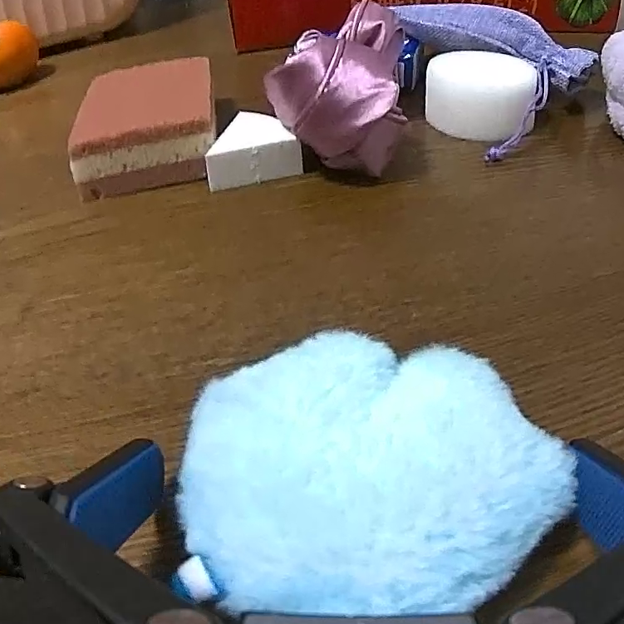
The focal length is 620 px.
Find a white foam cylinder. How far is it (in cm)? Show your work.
Pixel: (479, 95)
Edges: (425, 89), (530, 102)
Size in the image = √((530 − 425)² + (102 − 89)²) = 106 px
Real size ≈ 5.4 cm
Depth = focal length × real size / size in the image = 620 × 5.4 / 106 = 31.6 cm
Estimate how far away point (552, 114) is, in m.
0.336
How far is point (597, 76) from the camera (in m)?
0.387
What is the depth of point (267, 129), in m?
0.276
